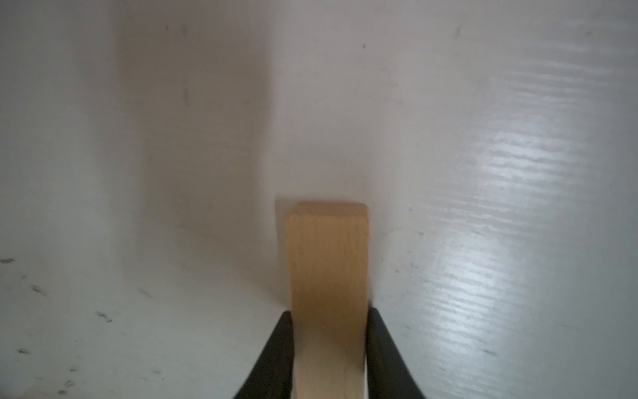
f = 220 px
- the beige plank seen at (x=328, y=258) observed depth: 3.0 in.
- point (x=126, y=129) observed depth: 3.8 in.
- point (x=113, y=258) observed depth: 4.6 in.
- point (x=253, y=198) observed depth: 3.7 in.
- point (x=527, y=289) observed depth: 3.2 in.
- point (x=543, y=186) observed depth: 2.9 in.
